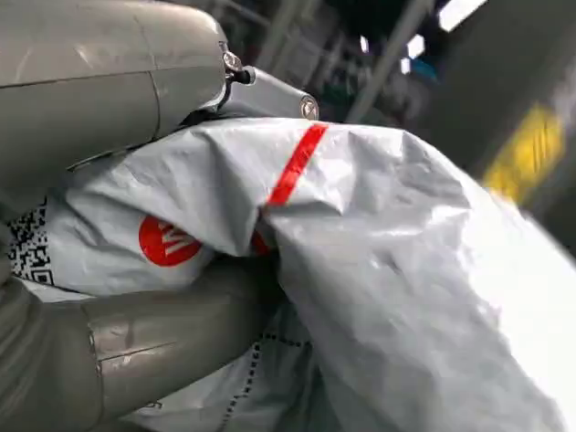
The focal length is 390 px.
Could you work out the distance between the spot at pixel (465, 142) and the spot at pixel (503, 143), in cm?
1.9 centimeters

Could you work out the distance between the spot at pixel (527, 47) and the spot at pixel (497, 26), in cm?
1.8 centimeters

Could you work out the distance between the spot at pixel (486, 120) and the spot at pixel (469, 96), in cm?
1.6 centimeters

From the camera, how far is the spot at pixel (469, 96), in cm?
21.0 centimeters

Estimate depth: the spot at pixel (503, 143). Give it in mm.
212 millimeters

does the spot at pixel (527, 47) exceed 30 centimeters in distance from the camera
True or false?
False

